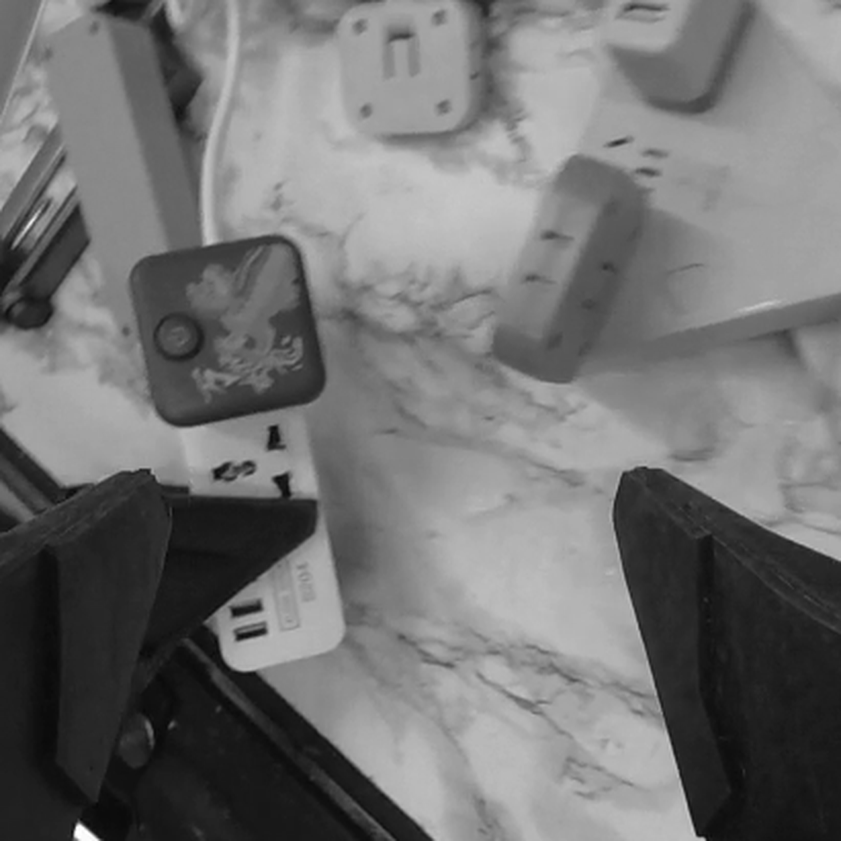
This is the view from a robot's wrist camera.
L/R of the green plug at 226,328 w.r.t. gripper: left
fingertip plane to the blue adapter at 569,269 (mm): 82
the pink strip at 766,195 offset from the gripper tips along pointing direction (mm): 118
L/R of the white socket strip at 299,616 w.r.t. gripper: left
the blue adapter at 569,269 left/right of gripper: right
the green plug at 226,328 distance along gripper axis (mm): 97
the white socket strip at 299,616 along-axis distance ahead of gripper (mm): 54
